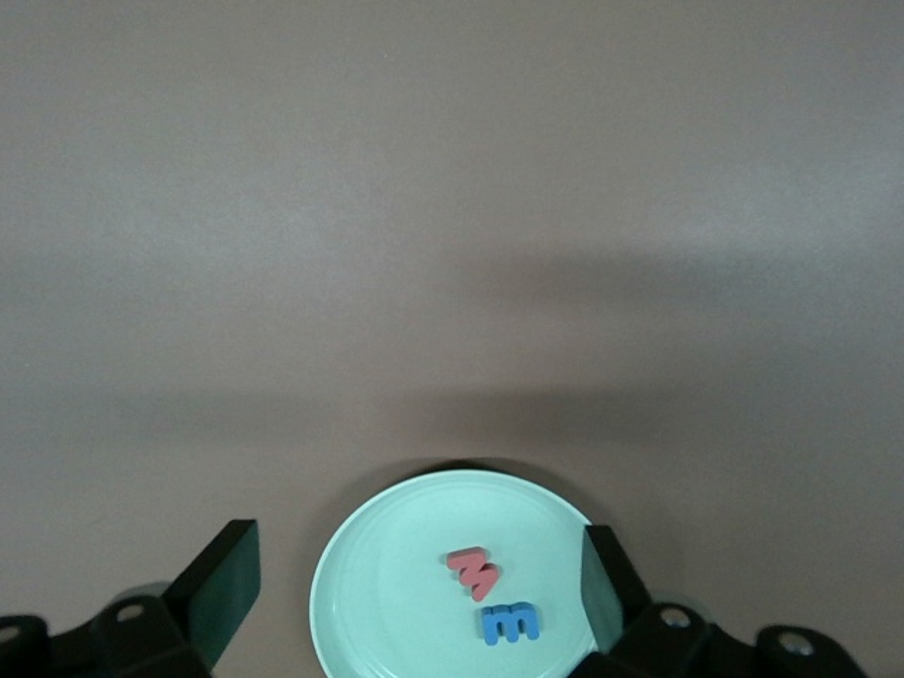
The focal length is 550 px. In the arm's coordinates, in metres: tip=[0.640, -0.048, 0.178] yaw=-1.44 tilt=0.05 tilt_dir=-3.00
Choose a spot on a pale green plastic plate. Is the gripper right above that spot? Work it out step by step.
Pale green plastic plate: at (393, 615)
Going straight down, the gripper lands at: (440, 404)
Offset right in the image ≈ -0.034 m
Offset up in the image ≈ -0.146 m
Image right, in the arm's axes = (cos(yaw), sin(yaw)) = (cos(-1.44), sin(-1.44)) = (0.130, -0.991)
Image up, in the arm's axes = (-sin(yaw), cos(yaw)) = (0.991, 0.130)
Move = offset right × image right + offset up × image up = -0.034 × (0.130, -0.991) + (-0.146) × (0.991, 0.130) = (-0.149, 0.015) m
Target = tip + move = (0.640, -0.048) + (-0.149, 0.015) = (0.491, -0.033) m
Distance to move = √((-0.149)² + 0.015²) = 0.150 m
Lined up (within 0.02 m)? 0.150 ≥ 0.02, so no
